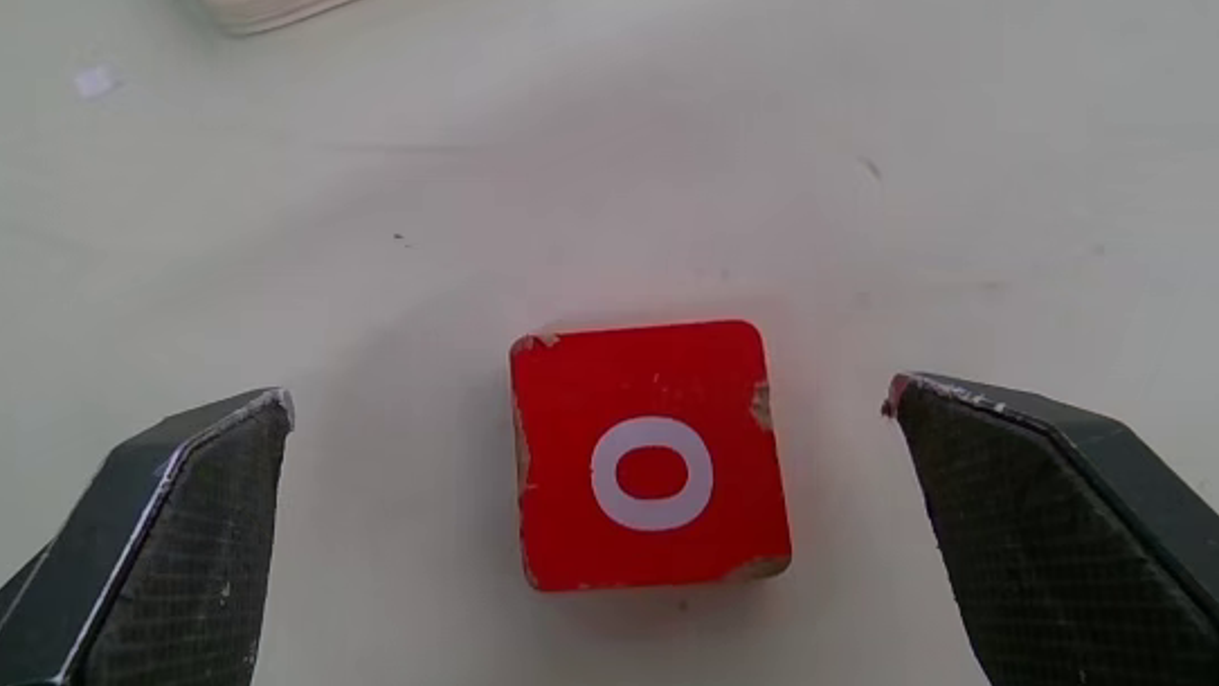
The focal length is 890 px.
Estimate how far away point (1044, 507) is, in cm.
7.3
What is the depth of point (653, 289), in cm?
11.7
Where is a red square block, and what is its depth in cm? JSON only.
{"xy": [653, 457], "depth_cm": 10.3}
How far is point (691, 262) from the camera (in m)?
0.12
